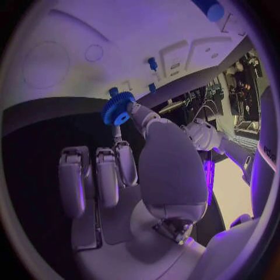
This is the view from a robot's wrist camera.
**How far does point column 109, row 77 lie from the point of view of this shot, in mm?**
124 mm.

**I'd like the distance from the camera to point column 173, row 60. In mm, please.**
120 mm.

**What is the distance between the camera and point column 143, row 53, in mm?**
97 mm.

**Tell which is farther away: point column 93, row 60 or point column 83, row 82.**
Point column 83, row 82.

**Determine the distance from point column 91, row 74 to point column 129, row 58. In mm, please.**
64 mm.

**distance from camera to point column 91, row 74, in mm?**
97 mm.

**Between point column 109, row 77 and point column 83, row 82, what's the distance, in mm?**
49 mm.

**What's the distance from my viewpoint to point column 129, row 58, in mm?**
100 mm.

